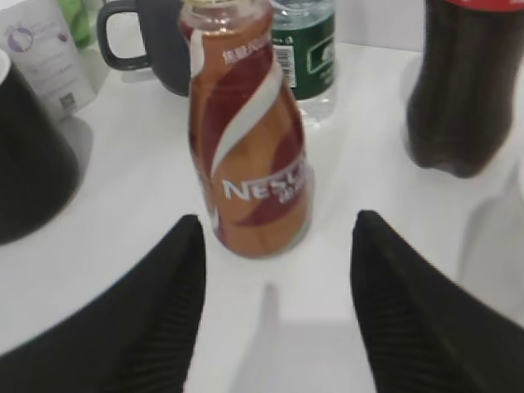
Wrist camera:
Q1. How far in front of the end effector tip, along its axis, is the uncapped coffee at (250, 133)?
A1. approximately 7.8 centimetres

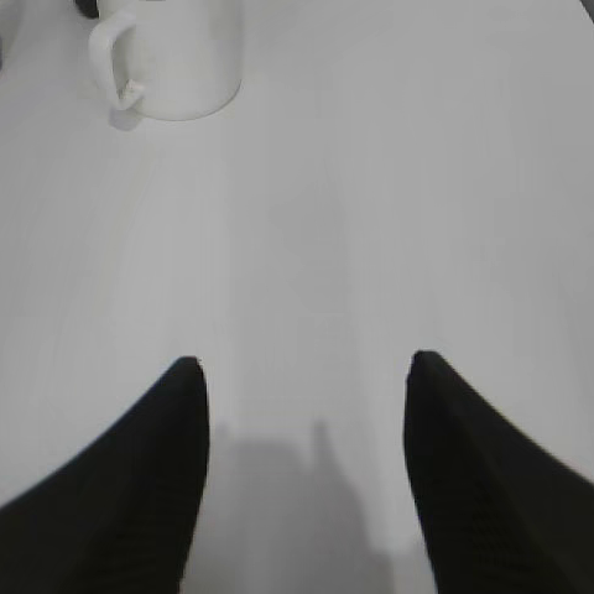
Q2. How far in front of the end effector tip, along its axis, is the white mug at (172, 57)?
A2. approximately 30.3 centimetres

